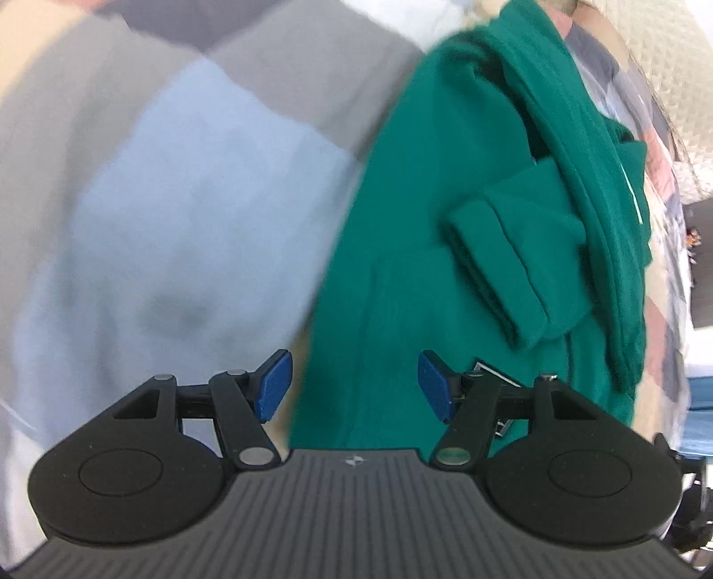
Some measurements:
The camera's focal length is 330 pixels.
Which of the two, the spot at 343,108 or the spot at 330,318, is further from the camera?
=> The spot at 343,108.
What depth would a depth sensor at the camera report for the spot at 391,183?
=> Around 202 mm.
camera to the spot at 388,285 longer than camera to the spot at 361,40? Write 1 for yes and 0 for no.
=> 0
